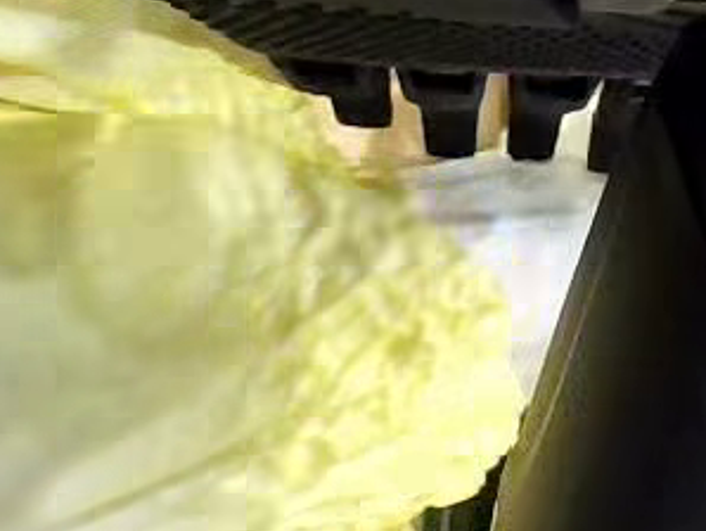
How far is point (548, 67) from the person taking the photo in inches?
3.14

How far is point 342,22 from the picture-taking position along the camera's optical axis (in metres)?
0.073

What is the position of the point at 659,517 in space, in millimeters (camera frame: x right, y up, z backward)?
(24, -21, -54)

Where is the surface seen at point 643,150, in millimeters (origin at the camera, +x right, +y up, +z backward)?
(23, 9, -54)

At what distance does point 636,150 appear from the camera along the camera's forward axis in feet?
0.184

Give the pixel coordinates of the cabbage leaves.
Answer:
(110, 368)

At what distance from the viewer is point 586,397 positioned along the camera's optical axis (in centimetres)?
6.0

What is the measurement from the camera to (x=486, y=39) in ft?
0.241

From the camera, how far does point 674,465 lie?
0.052 metres

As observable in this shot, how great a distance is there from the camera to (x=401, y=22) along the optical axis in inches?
2.81

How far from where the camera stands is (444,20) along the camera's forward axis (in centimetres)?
6.8
